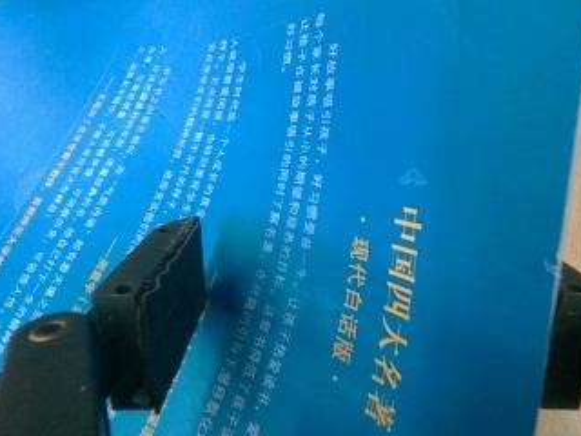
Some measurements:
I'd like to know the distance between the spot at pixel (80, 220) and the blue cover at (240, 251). 70 mm
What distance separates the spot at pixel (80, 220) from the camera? 139 mm
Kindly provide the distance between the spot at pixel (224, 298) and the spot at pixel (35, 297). 79 mm
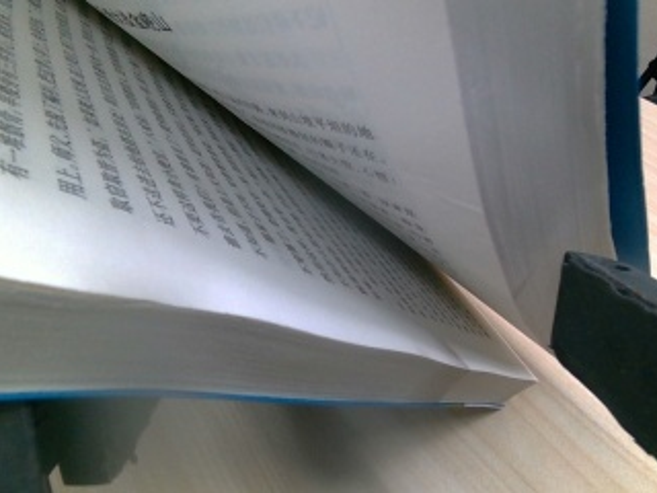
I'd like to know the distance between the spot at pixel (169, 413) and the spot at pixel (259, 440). 35 mm
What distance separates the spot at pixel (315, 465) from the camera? 157 mm
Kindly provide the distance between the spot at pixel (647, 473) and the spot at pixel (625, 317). 138 mm
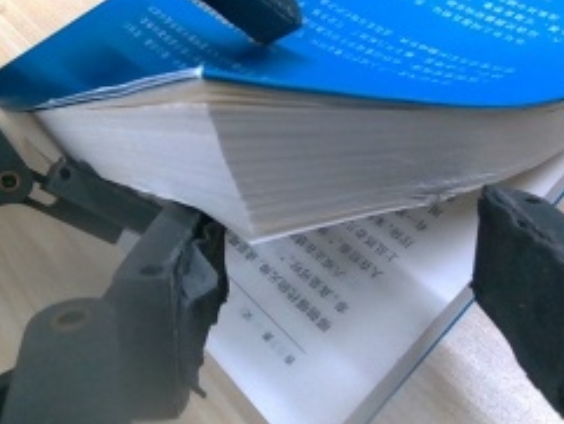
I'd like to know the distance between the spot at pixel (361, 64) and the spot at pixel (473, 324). 88 mm
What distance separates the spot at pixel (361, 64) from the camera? 163 mm
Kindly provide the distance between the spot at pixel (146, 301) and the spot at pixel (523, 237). 60 mm
